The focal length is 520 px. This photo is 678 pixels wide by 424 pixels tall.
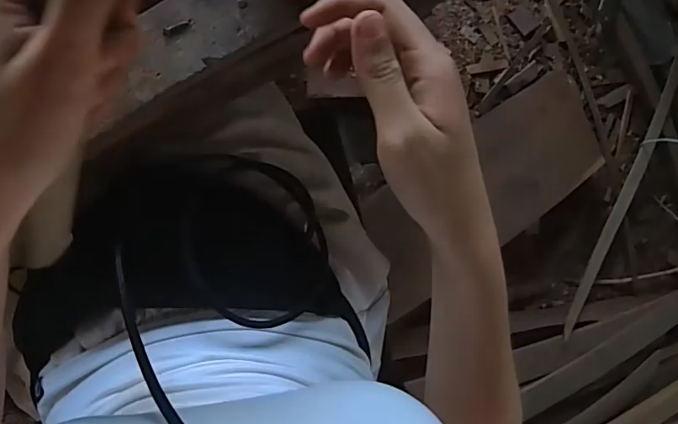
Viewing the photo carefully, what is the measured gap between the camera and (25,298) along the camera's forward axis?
12.60 inches

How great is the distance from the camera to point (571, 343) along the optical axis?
3.594ft

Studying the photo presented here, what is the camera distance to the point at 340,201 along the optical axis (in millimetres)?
436

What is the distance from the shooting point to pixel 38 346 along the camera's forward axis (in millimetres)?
328

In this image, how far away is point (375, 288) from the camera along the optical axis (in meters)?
0.431

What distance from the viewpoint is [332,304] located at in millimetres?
383

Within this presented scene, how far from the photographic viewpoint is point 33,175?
141 mm

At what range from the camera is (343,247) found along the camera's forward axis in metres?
0.418

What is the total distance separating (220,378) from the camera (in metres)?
0.297
